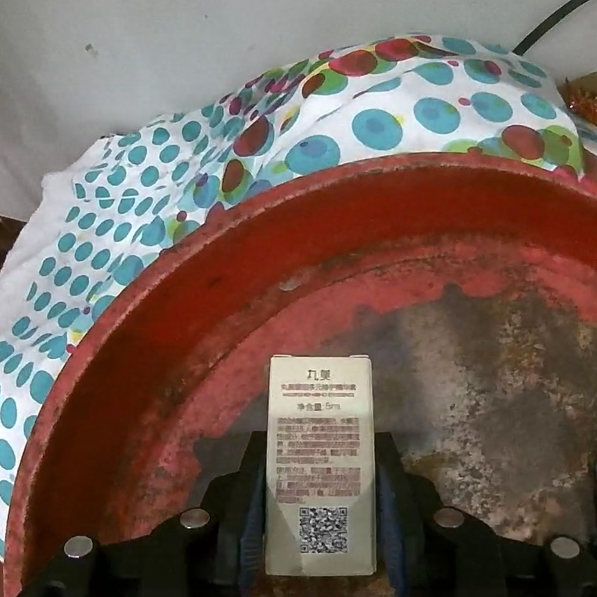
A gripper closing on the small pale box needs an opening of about 29 mm.
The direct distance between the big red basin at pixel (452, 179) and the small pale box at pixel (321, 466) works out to 113 mm.
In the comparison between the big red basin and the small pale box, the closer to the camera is the small pale box.
